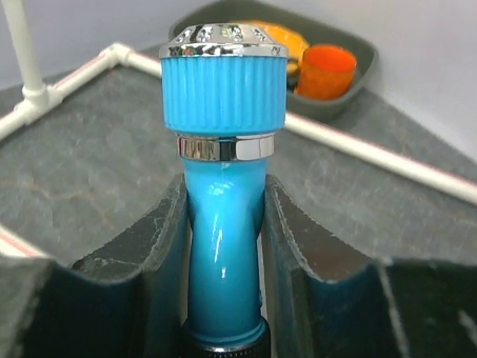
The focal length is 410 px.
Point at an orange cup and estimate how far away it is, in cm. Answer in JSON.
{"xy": [328, 68], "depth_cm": 67.3}
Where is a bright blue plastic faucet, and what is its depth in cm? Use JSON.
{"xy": [225, 70], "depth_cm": 10.6}
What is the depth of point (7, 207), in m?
0.507
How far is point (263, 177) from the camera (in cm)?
12.2
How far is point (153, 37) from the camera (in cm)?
89.8
